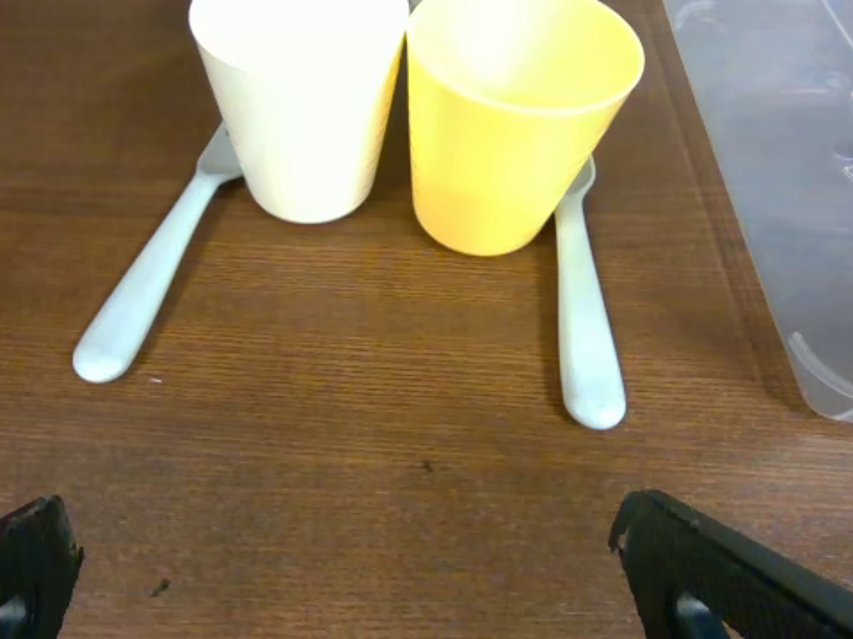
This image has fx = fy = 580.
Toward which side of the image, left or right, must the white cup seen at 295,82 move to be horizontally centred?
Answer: right
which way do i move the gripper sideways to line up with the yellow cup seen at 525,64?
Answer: right
